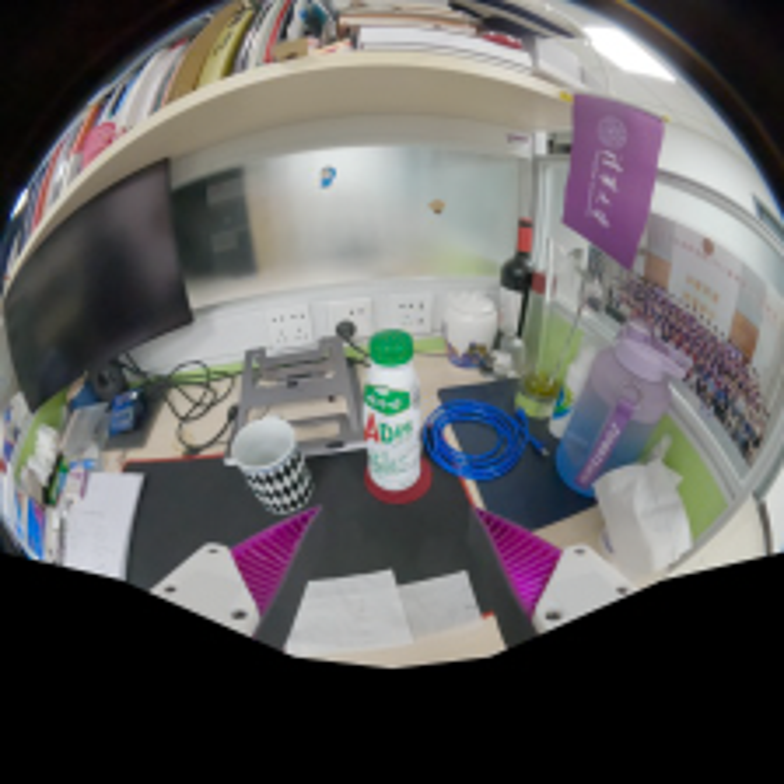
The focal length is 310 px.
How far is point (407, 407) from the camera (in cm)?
28.9
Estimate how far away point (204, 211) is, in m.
0.396
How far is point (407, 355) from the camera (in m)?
0.267
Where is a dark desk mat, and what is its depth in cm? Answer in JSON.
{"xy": [393, 533], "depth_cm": 32.0}
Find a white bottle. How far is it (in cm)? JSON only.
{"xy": [393, 414], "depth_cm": 28.7}
